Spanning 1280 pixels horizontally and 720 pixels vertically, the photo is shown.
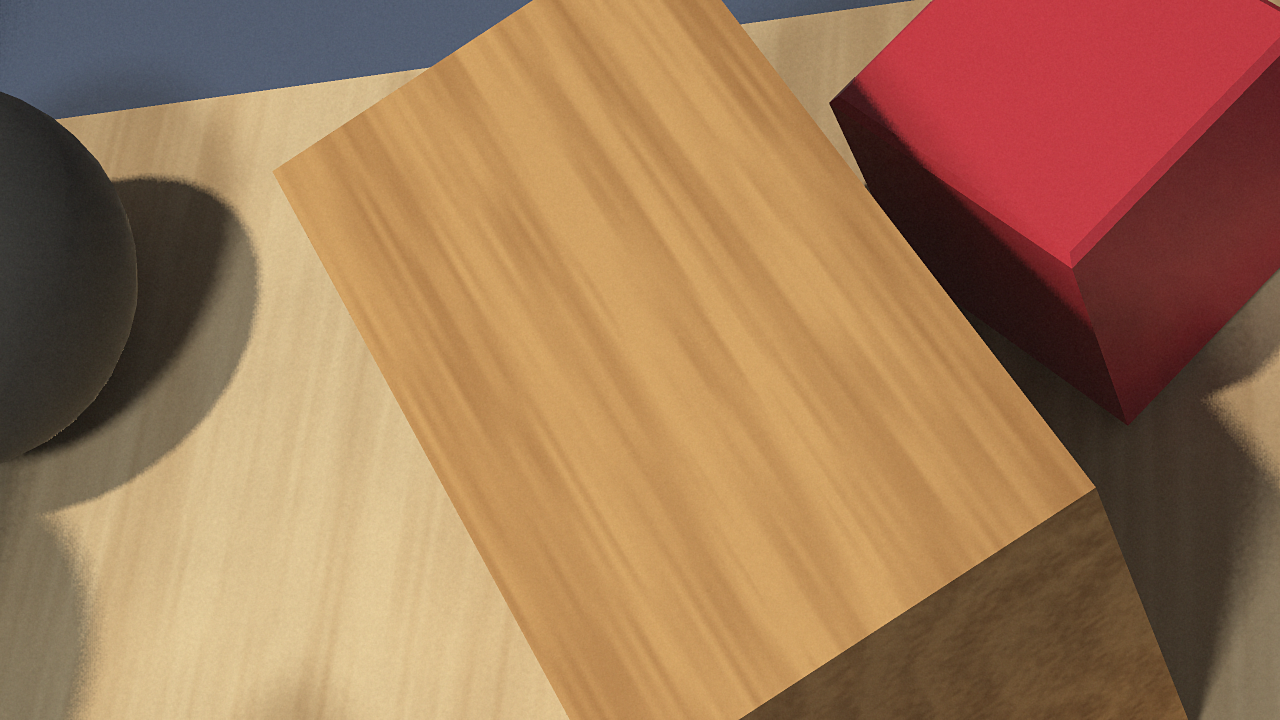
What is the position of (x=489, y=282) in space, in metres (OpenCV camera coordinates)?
(-0.018, -0.009, 0.287)

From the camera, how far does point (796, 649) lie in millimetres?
249

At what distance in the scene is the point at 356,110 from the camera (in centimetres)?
40.8

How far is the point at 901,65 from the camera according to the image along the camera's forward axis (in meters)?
0.317

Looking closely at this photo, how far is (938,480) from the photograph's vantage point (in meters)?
0.253

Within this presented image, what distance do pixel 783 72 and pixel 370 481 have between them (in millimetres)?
93

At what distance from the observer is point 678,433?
267 mm

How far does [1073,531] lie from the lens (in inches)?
9.89

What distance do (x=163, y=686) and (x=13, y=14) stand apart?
15.3cm

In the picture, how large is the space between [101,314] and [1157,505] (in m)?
0.162

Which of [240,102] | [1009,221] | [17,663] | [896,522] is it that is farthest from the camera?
[240,102]

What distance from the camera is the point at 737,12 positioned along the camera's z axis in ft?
1.283

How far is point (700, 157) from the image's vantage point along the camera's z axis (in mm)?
285

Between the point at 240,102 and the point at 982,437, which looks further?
the point at 240,102

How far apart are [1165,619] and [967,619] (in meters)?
0.069

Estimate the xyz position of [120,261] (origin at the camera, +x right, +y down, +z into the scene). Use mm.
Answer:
(-81, -15, 371)

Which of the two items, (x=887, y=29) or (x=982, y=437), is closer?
(x=982, y=437)

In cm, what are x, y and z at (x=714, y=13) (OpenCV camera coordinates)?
(0.9, -4.3, 29.6)

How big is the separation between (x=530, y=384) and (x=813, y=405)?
0.035 meters

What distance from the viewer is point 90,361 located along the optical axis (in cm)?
36.9

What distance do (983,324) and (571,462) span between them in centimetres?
9.7

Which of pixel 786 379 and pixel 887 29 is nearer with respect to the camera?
pixel 786 379

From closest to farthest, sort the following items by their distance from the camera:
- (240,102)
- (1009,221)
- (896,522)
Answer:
1. (896,522)
2. (1009,221)
3. (240,102)
